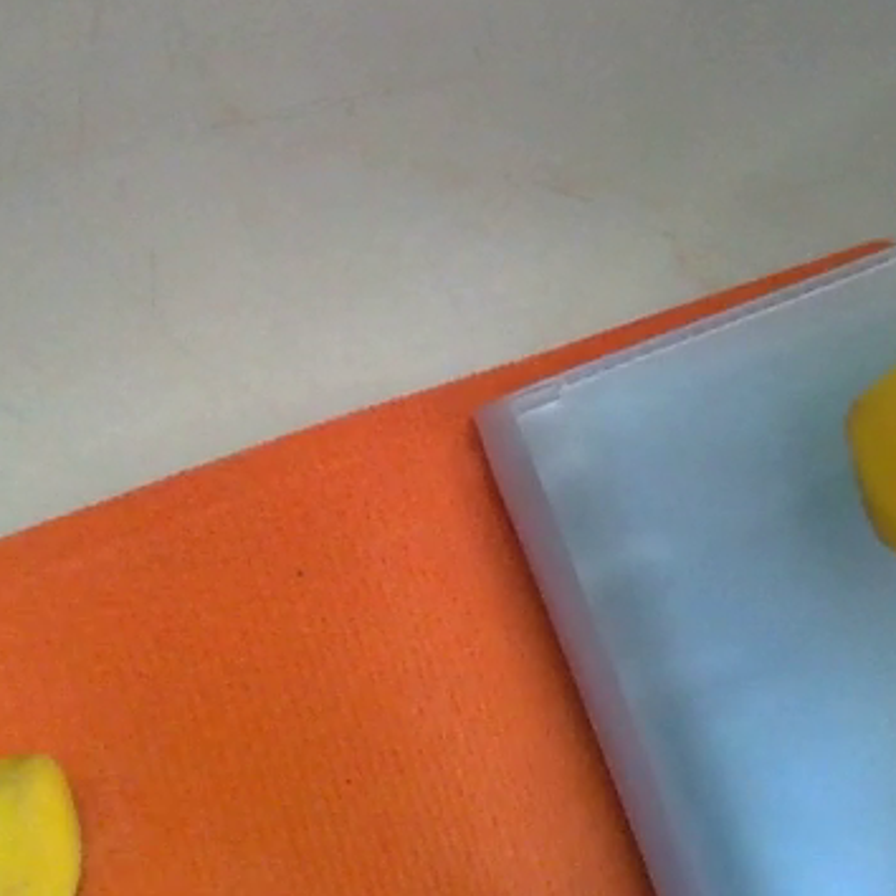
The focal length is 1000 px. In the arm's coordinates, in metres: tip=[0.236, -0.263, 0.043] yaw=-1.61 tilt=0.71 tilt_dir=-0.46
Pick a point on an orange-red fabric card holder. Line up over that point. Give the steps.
Orange-red fabric card holder: at (284, 687)
Going straight down, the gripper lands at: (430, 768)
Gap right in the image: about -0.017 m
Gap up in the image: about 0.009 m
Image right, in the arm's axes = (cos(yaw), sin(yaw)) = (cos(-1.61), sin(-1.61)) = (-0.039, -0.999)
Image up, in the arm's axes = (-sin(yaw), cos(yaw)) = (0.999, -0.039)
Move = gap right * image right + gap up * image up = -0.017 * (-0.039, -0.999) + 0.009 * (0.999, -0.039) = (0.010, 0.017) m
New position = tip + move = (0.236, -0.263) + (0.010, 0.017) = (0.246, -0.246) m
Distance to move = sqrt(0.010^2 + 0.017^2) = 0.01972 m
Lined up before moving (within 0.02 m)? 0.01972 < 0.02, so yes
